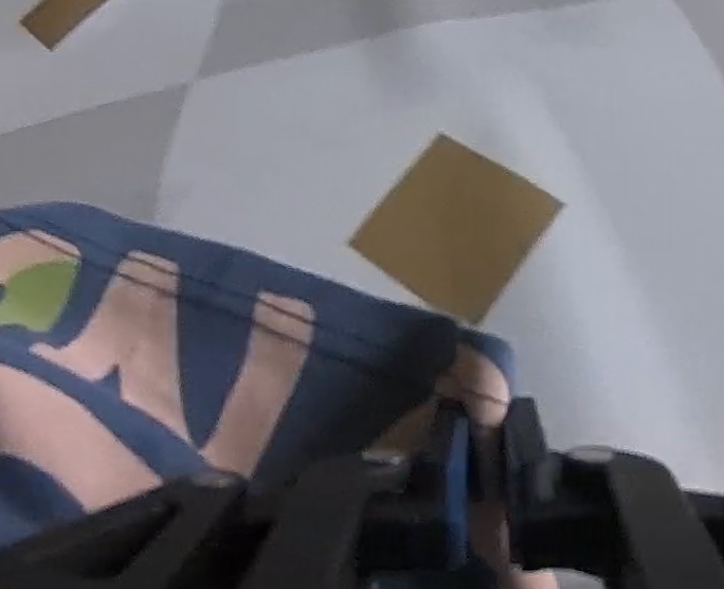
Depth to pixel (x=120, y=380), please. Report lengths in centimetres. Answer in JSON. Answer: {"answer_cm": 17.8}
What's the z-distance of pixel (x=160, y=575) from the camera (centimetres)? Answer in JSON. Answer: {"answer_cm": 7.2}
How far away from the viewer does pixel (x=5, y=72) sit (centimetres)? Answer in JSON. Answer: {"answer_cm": 33.2}
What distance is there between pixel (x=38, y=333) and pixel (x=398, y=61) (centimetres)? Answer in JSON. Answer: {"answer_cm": 14.3}
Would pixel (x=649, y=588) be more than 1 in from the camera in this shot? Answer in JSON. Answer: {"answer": true}
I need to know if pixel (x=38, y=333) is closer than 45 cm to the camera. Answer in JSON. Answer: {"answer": true}
